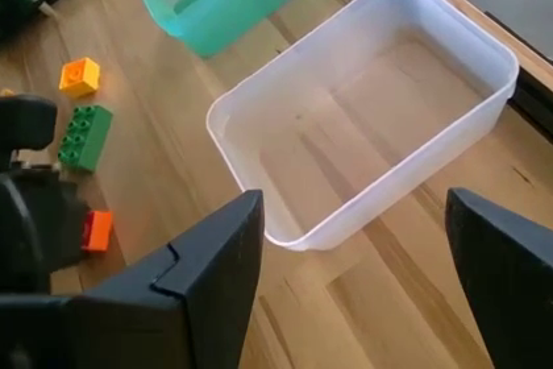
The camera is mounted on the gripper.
Prompt: Gripper's trailing side when heading for the green block at pixel <80, 146>, camera view: left or right?
Response: Right

Prompt: If the gripper moves right in the camera's view, relative to the yellow-orange block at pixel <80, 71> is it heading toward it or away from it?
Response: Away from it

Prompt: After applying np.flipud to the image, which would appear lower, the green block at pixel <80, 146> or the yellow-orange block at pixel <80, 71>?
Response: The yellow-orange block

Prompt: If the picture loses rows of pixels from its top, does the yellow-orange block at pixel <80, 71> outlast the green block at pixel <80, 146>?
Response: No

Prompt: To grab the green block at pixel <80, 146>, should the gripper head right or left in the camera's view?
Response: Left

